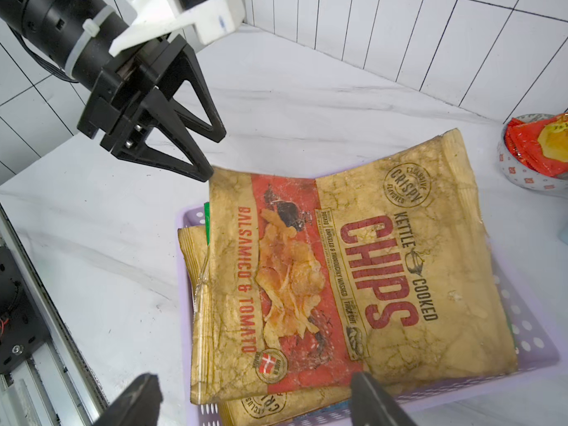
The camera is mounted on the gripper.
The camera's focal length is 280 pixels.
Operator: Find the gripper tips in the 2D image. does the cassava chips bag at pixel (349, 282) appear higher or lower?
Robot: higher
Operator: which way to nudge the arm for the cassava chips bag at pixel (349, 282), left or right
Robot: right
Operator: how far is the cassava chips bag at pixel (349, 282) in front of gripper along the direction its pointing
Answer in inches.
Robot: 6.8 in
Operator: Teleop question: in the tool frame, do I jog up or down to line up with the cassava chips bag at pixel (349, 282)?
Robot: down
